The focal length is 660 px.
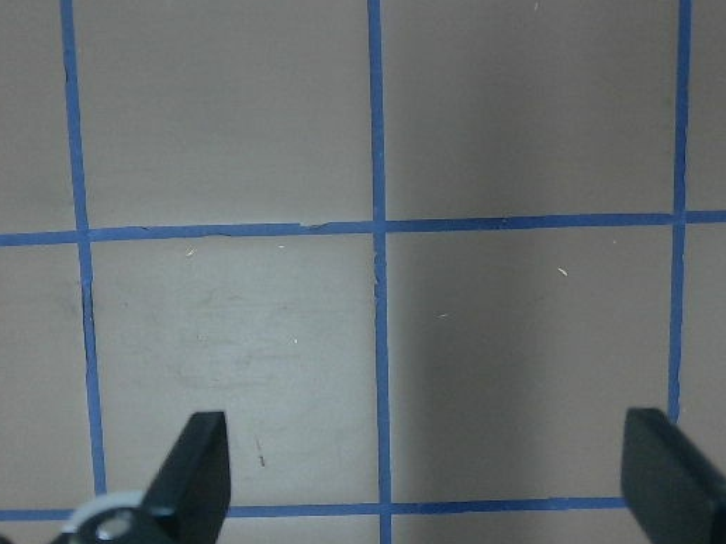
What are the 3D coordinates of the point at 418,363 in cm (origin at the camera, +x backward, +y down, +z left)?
(-53.8, 7.5, -4.5)

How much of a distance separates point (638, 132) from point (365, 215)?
224 mm

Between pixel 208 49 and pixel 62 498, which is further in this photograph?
pixel 62 498

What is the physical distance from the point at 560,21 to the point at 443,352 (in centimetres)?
27.5

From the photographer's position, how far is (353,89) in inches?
20.21

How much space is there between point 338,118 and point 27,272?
0.919 feet

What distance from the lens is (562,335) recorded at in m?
0.53

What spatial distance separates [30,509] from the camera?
56.2 centimetres

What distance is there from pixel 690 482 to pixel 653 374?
1.516 ft

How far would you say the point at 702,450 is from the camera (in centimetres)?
54.0

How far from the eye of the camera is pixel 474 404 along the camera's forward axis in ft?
1.77

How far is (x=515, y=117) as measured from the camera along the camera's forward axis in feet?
1.68

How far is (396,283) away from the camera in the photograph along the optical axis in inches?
20.89

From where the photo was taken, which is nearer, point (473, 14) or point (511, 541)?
point (473, 14)

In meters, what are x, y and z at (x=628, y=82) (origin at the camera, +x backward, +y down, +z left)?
(-0.506, -0.148, -0.207)

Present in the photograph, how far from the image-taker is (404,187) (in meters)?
0.52

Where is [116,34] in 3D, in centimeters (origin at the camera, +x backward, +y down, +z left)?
(-51.3, -18.5, 19.2)

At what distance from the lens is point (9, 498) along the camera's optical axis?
1.842 ft

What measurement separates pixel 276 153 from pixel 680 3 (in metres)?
0.33

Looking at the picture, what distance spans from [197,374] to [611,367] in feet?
1.11

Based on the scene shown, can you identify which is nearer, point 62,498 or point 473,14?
point 473,14
